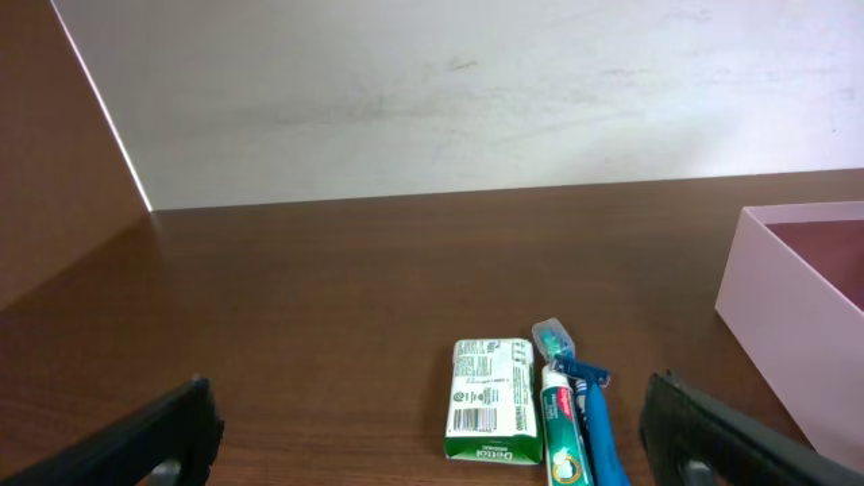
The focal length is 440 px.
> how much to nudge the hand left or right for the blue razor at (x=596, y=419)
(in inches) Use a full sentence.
To be in line with the blue razor at (x=596, y=419), the fingertips should slide 4in to the right.
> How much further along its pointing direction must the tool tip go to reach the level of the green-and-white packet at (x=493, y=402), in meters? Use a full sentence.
Along the tool axis, the green-and-white packet at (x=493, y=402) sits beyond the tool tip by 0.12m.
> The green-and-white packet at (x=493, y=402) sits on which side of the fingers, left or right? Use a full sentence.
To bring the tool in line with the green-and-white packet at (x=493, y=402), nudge it right.
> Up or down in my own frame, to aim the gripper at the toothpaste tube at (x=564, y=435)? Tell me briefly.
It's down.
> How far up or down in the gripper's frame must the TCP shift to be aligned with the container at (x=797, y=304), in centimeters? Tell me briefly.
It's 7cm down.
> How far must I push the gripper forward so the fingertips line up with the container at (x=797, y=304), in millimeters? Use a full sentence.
The gripper's remaining advance to be level with the container at (x=797, y=304) is 145mm.
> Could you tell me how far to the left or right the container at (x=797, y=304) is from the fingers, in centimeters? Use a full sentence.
The left/right displacement of the container at (x=797, y=304) relative to the tool tip is 22cm to the right.
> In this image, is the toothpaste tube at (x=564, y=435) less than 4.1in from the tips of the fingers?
no
